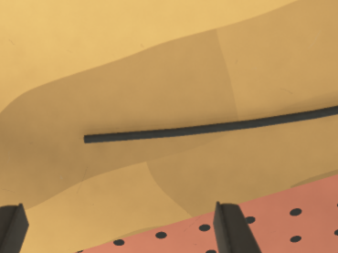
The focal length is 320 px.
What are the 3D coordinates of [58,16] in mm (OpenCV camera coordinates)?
(-45, -46, 127)

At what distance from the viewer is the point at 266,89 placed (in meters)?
0.157

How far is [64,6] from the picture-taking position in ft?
0.409

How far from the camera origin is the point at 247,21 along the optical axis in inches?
5.31

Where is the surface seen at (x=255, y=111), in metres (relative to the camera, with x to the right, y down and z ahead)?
(0.043, -0.008, 0.164)

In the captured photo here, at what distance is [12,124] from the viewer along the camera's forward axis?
15.9 centimetres

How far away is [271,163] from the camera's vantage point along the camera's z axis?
0.188 m

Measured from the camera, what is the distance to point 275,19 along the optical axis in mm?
136

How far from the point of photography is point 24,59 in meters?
0.138

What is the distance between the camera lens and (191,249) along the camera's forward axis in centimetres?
23.6

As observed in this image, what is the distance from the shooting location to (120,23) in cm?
13.1
